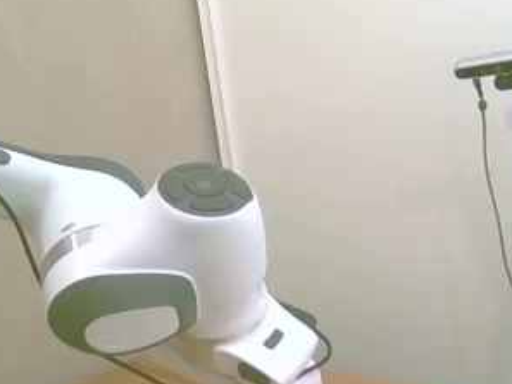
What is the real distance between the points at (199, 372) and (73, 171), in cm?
23.0
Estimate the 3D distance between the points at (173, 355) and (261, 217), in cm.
21.6
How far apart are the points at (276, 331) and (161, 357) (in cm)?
16.0
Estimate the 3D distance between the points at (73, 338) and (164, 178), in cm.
13.7
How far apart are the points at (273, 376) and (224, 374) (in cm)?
8.6
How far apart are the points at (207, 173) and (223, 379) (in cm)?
22.4
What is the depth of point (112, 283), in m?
0.486
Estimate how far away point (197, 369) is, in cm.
66.4
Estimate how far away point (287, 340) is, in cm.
58.8
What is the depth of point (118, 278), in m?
0.488
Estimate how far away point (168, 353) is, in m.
0.678
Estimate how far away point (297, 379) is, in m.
0.594
